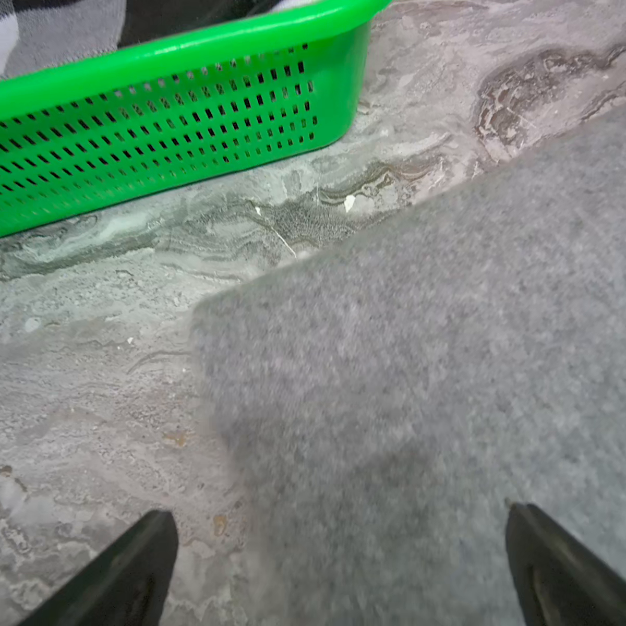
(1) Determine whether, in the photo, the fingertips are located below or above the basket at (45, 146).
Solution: The fingertips appear below the basket at (45, 146) in the photo.
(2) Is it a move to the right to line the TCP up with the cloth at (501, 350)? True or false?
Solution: True
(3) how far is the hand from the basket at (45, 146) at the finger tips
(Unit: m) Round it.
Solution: The fingertips are 0.22 m from the basket at (45, 146).
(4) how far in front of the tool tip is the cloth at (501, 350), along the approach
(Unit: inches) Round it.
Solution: About 4 in, forward only.
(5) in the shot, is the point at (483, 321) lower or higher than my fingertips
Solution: In the shot, the point at (483, 321) appears higher than the fingertips.
